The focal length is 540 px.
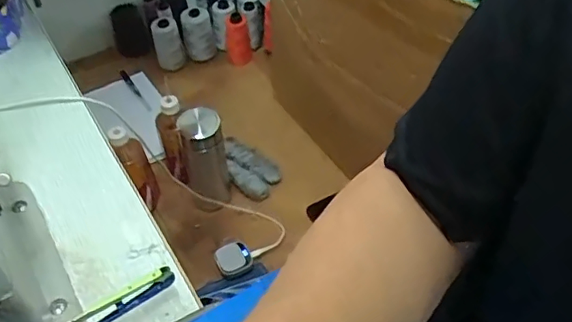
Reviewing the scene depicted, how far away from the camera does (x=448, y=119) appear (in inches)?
12.83

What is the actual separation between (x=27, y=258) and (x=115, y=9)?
76.1cm

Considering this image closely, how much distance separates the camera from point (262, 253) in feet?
3.03

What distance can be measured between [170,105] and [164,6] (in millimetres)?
359

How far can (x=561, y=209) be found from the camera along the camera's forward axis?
0.30 meters

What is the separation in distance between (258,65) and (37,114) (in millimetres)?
653

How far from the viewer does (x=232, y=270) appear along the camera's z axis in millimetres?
902

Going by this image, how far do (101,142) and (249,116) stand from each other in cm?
56.7

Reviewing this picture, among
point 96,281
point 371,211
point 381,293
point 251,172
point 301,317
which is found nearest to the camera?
point 301,317

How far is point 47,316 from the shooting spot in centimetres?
42.5

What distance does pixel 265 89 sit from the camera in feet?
3.78

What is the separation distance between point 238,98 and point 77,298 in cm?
73.2

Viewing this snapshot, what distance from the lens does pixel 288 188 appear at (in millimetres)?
1030

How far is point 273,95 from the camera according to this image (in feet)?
3.76

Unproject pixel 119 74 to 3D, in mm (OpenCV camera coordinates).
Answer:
(-376, -194, 1215)

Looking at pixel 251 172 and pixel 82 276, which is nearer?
pixel 82 276

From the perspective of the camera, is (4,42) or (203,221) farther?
(203,221)

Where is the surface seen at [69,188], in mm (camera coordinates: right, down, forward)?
(-208, 27, 519)

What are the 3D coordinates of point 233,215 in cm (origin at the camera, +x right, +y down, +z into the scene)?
(-9.6, 10.1, 99.7)

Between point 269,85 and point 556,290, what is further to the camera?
point 269,85

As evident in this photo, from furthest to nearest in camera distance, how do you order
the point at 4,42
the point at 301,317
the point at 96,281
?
the point at 4,42, the point at 96,281, the point at 301,317

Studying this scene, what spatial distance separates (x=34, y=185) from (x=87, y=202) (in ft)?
0.17

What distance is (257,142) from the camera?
42.00 inches
